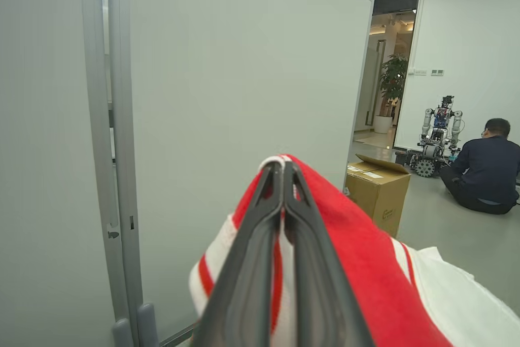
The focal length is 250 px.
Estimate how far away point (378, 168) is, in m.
1.228
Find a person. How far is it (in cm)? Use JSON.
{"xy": [487, 169], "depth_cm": 161.7}
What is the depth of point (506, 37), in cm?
215.0
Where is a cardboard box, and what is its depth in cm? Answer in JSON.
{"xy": [378, 192], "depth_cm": 104.3}
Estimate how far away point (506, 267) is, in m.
1.088
